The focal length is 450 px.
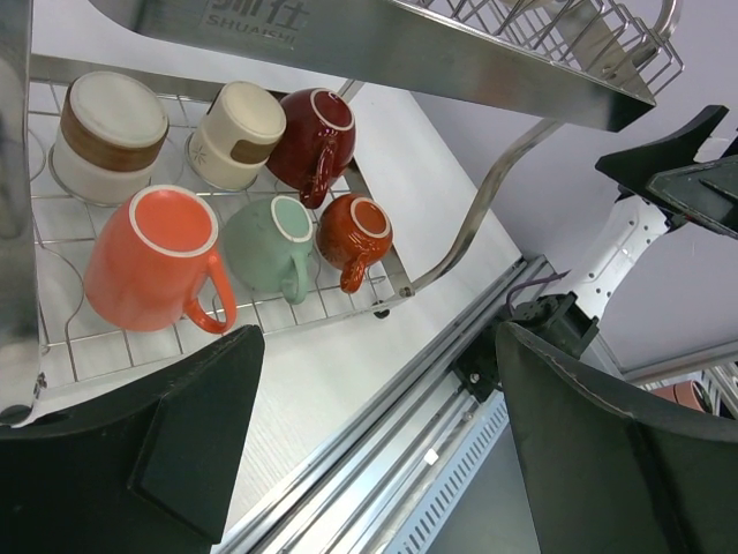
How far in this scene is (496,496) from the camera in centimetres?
56.3

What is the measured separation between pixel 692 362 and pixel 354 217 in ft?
2.322

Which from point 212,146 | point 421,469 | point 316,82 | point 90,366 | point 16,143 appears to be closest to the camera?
point 16,143

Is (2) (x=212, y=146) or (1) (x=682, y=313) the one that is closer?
(2) (x=212, y=146)

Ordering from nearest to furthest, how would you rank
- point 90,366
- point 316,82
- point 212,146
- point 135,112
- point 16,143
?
point 16,143 < point 135,112 < point 90,366 < point 212,146 < point 316,82

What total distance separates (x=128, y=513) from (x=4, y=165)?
0.548 feet

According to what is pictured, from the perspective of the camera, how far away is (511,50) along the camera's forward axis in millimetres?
174

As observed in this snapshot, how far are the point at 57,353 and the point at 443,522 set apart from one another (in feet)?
1.376

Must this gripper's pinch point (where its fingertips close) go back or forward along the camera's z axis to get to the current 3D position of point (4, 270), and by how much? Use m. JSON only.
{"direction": "forward", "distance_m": 0.047}

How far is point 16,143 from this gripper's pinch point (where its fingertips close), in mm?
157

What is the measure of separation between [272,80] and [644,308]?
750mm

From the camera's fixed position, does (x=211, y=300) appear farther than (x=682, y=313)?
No

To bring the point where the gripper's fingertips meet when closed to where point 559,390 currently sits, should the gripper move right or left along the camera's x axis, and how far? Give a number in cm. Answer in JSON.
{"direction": "right", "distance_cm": 3.9}

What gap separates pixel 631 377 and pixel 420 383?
53.4 centimetres

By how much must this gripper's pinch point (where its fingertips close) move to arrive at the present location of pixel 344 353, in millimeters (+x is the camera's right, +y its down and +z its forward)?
(-36, 69, 372)

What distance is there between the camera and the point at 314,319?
1.672 ft

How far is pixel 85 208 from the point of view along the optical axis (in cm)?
37.1

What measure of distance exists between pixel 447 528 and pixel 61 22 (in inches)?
27.51

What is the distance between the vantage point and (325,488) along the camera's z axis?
0.438 m

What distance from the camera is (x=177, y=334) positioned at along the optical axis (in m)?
0.411

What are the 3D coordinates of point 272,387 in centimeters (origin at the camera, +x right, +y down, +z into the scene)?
(-10.3, 11.0, 45.2)

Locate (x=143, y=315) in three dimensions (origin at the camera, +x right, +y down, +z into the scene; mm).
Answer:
(-171, 28, 332)

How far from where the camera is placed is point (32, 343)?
23.0cm

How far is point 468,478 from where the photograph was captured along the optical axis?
1.804 feet

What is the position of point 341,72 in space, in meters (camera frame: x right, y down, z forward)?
(-0.011, -0.067, 0.147)

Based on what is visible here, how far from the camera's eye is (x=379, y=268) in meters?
0.604

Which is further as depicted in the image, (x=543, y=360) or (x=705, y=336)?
(x=705, y=336)
